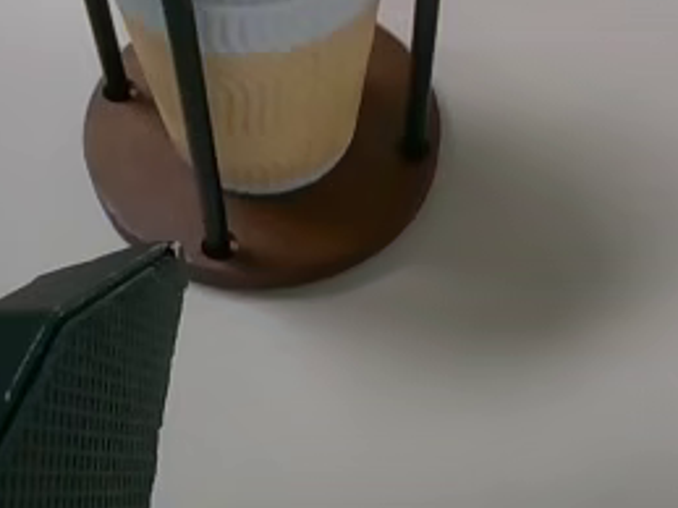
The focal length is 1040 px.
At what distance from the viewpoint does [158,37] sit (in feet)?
0.777

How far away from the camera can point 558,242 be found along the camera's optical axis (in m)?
0.289

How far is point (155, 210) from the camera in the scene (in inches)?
11.52

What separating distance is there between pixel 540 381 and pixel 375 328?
4.5 centimetres

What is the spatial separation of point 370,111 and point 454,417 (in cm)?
9.9

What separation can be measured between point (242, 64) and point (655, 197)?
0.428 ft

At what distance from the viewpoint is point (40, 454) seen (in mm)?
73

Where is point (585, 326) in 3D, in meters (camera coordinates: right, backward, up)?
(0.066, -0.275, -0.019)

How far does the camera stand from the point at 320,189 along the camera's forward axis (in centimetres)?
29.7

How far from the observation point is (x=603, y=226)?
0.291 metres

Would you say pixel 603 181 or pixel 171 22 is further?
pixel 603 181

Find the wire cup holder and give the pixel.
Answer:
[263, 218]

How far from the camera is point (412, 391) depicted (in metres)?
0.268

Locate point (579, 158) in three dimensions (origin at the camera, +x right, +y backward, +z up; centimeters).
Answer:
(7.2, -30.3, 2.8)

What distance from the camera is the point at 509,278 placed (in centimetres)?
28.4

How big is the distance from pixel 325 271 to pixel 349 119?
0.042m
